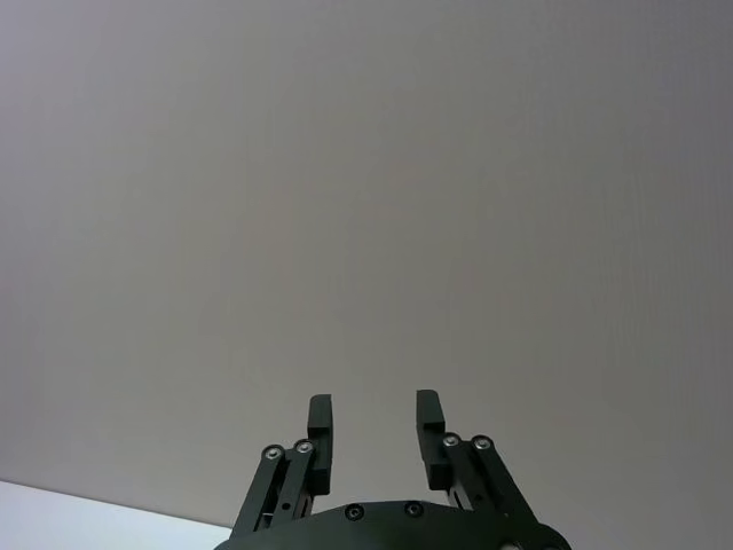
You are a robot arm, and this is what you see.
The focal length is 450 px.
Give me the range from the camera to the surface at 444,456.
(a) 9.8 inches
(b) 5.7 inches
b

Which is nearer to us in this shot, the surface at 387,190 or the surface at 663,133?
(a) the surface at 663,133
(b) the surface at 387,190
a

What's the front-to-back distance from the surface at 693,234 to the surface at 242,139, relative to the camera?
(a) 3.4 inches
(b) 4.9 inches
a

What's the z-distance of the surface at 182,77 from the camera?
(a) 39.6 inches
(b) 11.5 inches
(c) 73.5 inches
(d) 21.3 inches
b

What's the camera's distance to the surface at 449,532?
(a) 18.8 inches
(b) 4.0 inches
(c) 8.7 inches
b

How far is the surface at 693,234 located from the surface at 449,532?
(a) 1.0 inches
(b) 7.1 inches
(c) 3.7 inches
(d) 2.0 inches
b

How much distance lies between the surface at 387,190 and the surface at 242,139, point to point?
(a) 2.0 inches
(b) 4.1 inches
b

Kindly provide the distance between the surface at 444,456 and the surface at 182,77.
(a) 7.4 inches
(b) 11.0 inches
b

